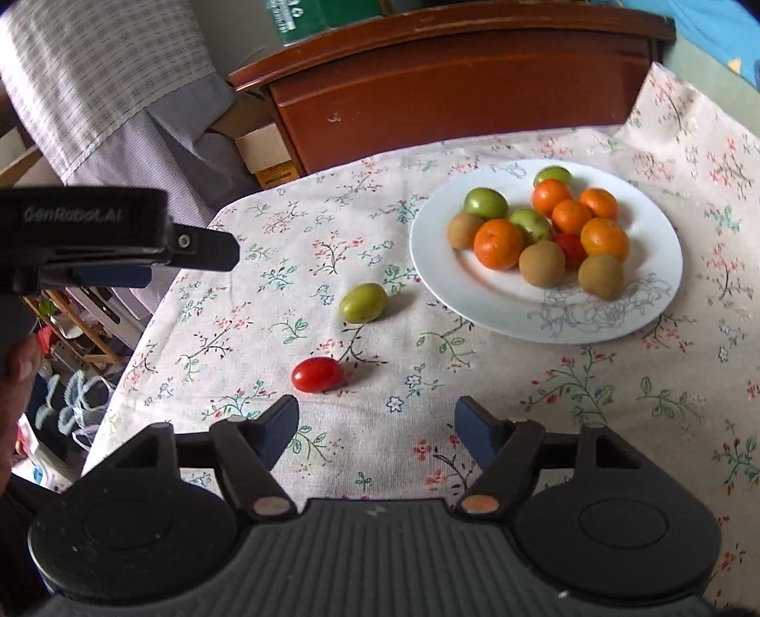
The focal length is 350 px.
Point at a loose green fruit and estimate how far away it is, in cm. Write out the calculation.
Position in the image: (363, 302)
Endpoints: (341, 315), (386, 292)
Size in pixels = sqrt((386 - 341)^2 + (315 - 292)^2) = 51 px
Actual size: about 3.2 cm
Depth = focal length * actual size / size in pixels = 350 * 3.2 / 51 = 22.0 cm
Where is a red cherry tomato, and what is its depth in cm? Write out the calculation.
Position in the image: (317, 374)
Endpoints: (290, 375), (345, 375)
Size in pixels = 345 - 290 = 55 px
Actual size: about 3.2 cm
Depth = focal length * actual size / size in pixels = 350 * 3.2 / 55 = 20.4 cm
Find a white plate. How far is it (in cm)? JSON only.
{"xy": [617, 313], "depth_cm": 16.7}
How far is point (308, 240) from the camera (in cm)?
32.5
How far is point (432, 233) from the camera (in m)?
0.255
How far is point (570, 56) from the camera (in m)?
0.243
